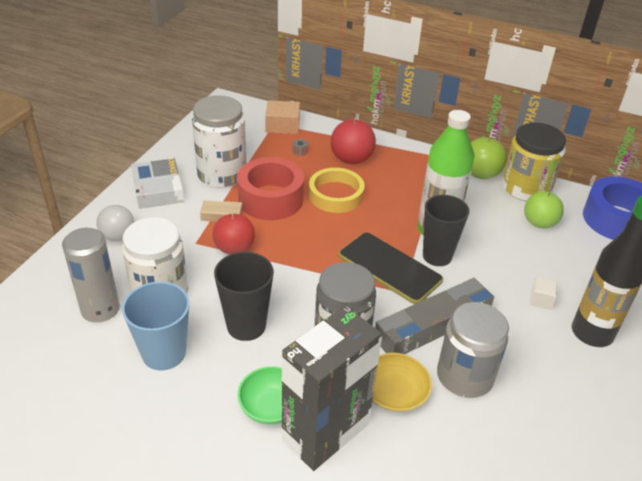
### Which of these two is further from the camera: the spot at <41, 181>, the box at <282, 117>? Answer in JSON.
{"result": "spot at <41, 181>"}

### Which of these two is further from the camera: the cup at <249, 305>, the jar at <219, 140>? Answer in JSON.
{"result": "jar"}

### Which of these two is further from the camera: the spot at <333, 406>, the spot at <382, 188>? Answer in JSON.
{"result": "spot at <382, 188>"}

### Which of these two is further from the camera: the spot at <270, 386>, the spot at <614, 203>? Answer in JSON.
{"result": "spot at <614, 203>"}

